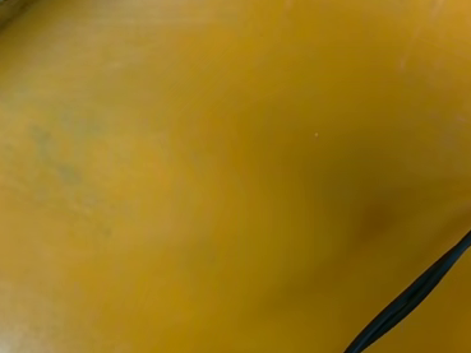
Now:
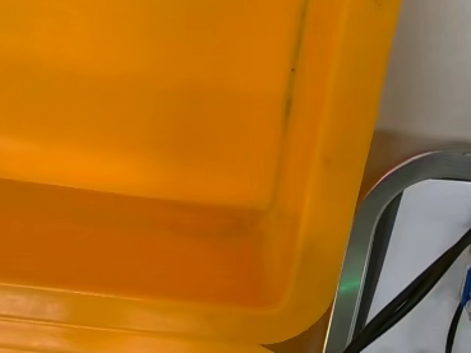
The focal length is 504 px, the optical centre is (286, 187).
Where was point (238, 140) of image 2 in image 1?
out of view
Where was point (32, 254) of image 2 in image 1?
out of view
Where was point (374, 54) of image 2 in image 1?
out of view
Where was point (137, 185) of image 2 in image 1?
out of view
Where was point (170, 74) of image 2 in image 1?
out of view
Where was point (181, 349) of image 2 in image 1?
out of view
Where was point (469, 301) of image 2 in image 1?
out of view
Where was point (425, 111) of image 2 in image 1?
out of view
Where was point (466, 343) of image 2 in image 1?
out of view
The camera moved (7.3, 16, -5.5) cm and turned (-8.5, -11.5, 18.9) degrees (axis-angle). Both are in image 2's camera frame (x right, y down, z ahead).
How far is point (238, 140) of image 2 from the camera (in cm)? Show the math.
In image 1: out of view, so can't triangulate
Depth by eye ≈ 21.7 cm
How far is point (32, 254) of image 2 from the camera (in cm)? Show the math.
In image 1: out of view, so can't triangulate
Depth by eye ≈ 18.3 cm
